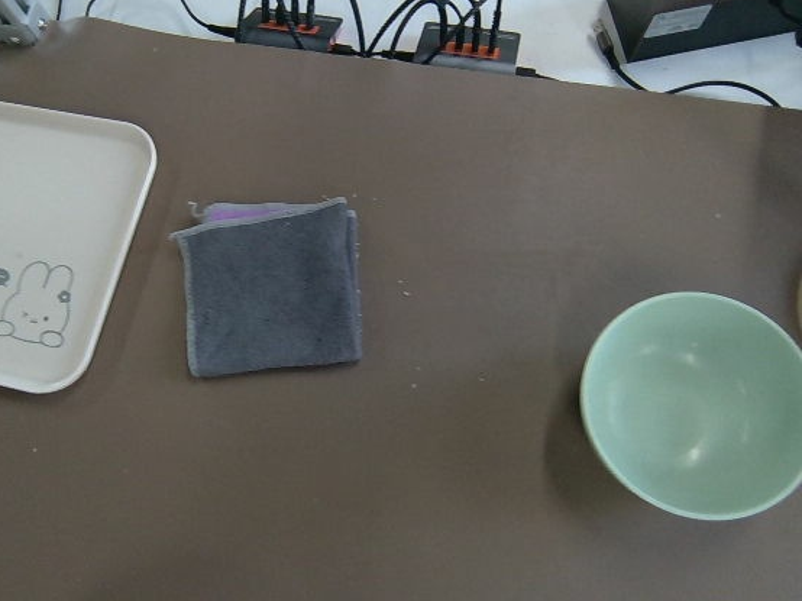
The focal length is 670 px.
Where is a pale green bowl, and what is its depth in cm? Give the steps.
Location: (691, 388)
Opposite edges: (691, 293), (691, 516)
Apparent size = 516 - 293 = 223 px
Physical size ≈ 13.1 cm
Distance = focal length * physical size / apparent size = 670 * 13.1 / 223 = 39.4 cm
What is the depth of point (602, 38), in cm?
63.8
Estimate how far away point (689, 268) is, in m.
0.469
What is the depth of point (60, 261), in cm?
51.5
